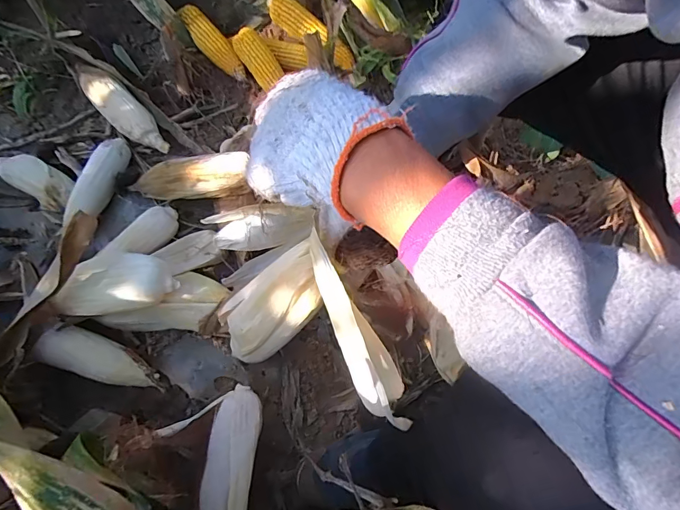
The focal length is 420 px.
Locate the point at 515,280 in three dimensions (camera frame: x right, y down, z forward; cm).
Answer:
(7.3, 1.1, 17.5)

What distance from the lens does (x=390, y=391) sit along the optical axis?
0.48 meters

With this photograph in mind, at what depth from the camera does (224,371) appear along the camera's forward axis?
24.34 inches

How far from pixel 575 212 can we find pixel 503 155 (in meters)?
0.18

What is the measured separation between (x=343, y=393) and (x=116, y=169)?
566 millimetres

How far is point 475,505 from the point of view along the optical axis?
49.9 centimetres

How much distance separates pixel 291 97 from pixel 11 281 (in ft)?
2.13

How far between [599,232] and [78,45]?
3.528ft

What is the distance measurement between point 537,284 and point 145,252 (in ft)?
2.08

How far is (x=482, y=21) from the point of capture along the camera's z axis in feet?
1.14

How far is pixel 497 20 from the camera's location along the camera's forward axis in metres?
0.34

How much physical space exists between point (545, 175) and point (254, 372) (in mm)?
672

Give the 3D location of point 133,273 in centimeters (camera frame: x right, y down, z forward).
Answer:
(-30.1, 2.7, 60.4)

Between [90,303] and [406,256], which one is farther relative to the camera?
[90,303]

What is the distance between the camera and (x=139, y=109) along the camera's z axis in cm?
80.3

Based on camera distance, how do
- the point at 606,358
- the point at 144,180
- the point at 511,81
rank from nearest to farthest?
the point at 606,358 → the point at 511,81 → the point at 144,180

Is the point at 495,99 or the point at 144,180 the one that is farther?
the point at 144,180

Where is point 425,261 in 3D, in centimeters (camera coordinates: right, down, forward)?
(4.1, 0.3, 19.9)

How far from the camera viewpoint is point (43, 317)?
2.015ft

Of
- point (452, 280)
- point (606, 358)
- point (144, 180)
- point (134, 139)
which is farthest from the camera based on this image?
point (134, 139)

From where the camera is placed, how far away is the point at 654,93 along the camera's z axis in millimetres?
404

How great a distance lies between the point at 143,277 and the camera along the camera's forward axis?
60.2 cm

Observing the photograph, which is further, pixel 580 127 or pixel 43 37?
pixel 43 37
